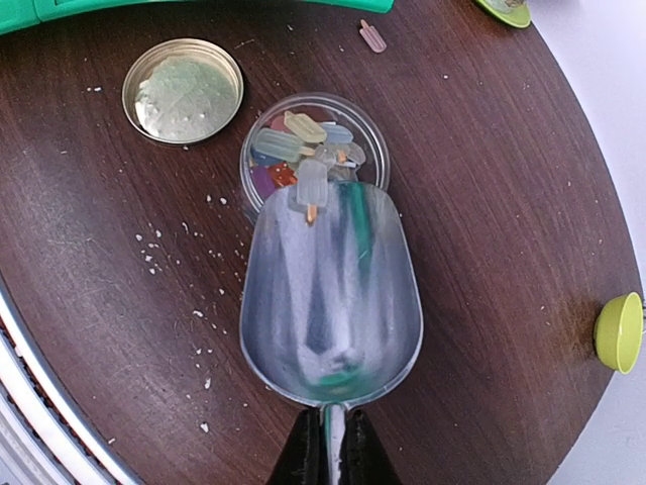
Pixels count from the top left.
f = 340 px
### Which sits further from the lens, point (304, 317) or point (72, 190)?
point (72, 190)

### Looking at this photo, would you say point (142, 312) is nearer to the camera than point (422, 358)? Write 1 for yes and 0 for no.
1

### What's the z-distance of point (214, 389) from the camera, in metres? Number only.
0.204

